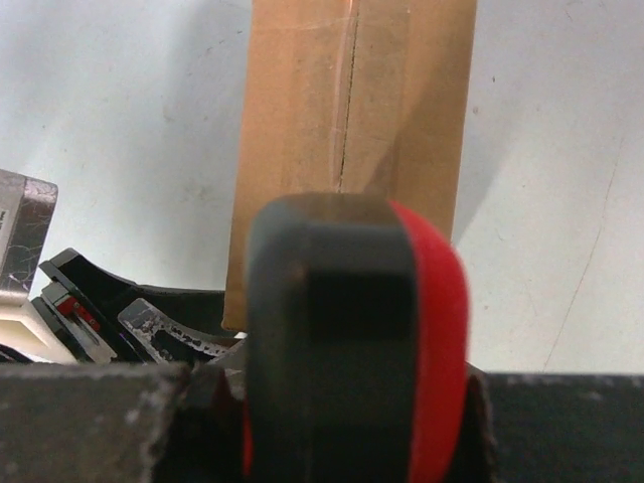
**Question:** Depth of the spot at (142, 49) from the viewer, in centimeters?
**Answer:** around 34.6 cm

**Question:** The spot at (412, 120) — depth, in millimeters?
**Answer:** around 197 mm

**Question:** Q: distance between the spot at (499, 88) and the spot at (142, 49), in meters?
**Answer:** around 0.279 m

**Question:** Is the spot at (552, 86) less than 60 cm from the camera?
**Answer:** yes

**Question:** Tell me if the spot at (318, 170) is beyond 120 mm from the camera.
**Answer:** yes

